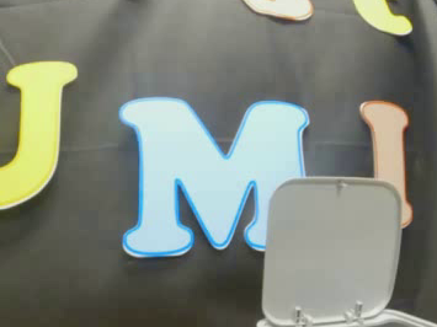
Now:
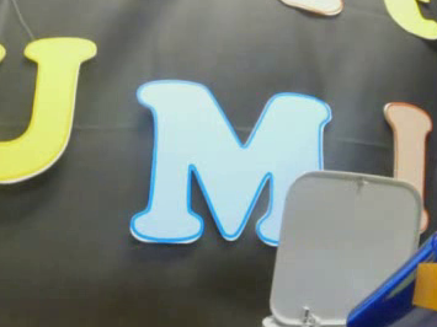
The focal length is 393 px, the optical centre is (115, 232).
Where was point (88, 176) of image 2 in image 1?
[78, 197]
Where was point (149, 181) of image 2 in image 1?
[138, 198]
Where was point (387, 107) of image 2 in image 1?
[362, 106]
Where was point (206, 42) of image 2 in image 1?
[182, 57]
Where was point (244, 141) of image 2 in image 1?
[226, 152]
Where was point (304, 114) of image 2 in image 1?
[283, 121]
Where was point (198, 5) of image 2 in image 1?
[173, 20]
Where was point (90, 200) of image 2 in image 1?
[82, 220]
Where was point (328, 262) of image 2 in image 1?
[314, 263]
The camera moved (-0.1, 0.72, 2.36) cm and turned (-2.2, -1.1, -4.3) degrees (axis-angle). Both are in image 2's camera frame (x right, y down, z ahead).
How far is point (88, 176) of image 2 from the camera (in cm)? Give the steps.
Same point in image 1: (78, 197)
Lens distortion: too large to triangulate
Depth ≈ 72.9 cm
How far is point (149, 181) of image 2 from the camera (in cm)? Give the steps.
Same point in image 1: (138, 198)
Lens distortion: too large to triangulate
Depth ≈ 73.1 cm
